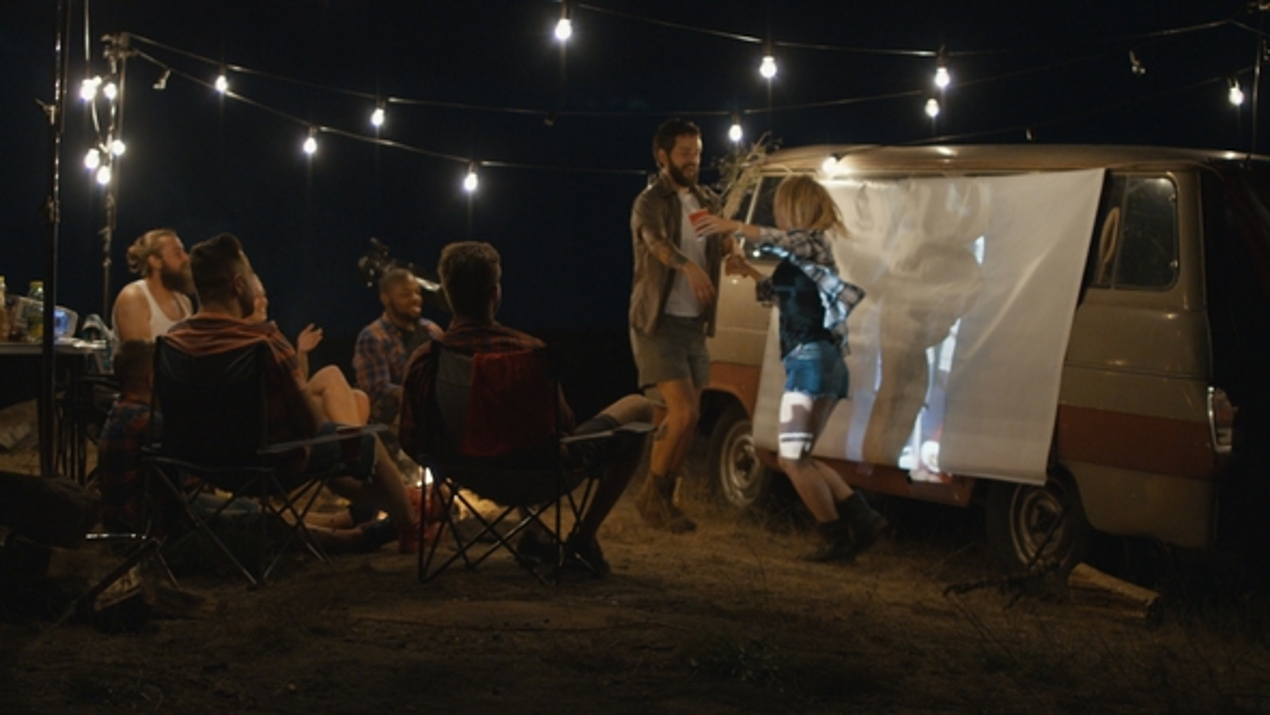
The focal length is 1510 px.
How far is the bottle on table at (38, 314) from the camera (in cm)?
754.3
